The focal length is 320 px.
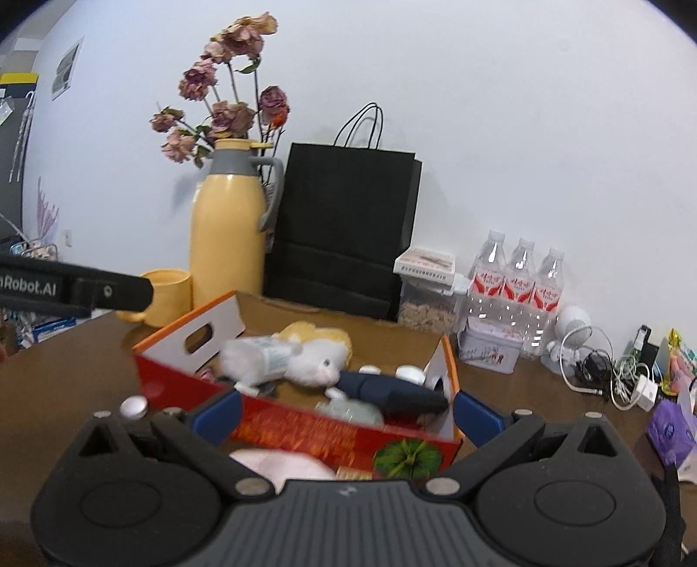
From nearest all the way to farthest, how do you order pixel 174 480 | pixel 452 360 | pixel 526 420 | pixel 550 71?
1. pixel 174 480
2. pixel 526 420
3. pixel 452 360
4. pixel 550 71

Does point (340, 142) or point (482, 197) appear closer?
point (482, 197)

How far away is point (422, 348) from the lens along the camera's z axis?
45.1 centimetres

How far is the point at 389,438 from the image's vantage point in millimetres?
244

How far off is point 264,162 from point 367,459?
45.2 centimetres

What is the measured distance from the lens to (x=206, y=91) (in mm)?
514

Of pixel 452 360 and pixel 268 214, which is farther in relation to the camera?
pixel 268 214

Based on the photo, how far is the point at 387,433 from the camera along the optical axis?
24.3 cm

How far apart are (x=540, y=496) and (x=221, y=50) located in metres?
0.70

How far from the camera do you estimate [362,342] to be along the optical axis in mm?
464

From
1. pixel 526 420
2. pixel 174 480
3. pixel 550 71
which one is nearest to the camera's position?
pixel 174 480

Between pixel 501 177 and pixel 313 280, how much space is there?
1.363 feet

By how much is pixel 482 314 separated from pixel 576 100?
498 millimetres

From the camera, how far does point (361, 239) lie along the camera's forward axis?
1.814 ft

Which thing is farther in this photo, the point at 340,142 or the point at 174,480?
the point at 340,142

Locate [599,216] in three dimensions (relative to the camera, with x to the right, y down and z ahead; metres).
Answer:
(0.495, -0.196, 0.479)

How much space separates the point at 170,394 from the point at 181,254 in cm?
70.6

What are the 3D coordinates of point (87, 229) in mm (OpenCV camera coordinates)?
(-1132, -368, 1026)

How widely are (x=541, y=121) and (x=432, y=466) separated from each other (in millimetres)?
626

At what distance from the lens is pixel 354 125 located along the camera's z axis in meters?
0.59

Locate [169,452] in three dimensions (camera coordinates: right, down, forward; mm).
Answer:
(-48, 36, 71)

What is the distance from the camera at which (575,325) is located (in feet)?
1.62

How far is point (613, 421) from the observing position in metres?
0.38
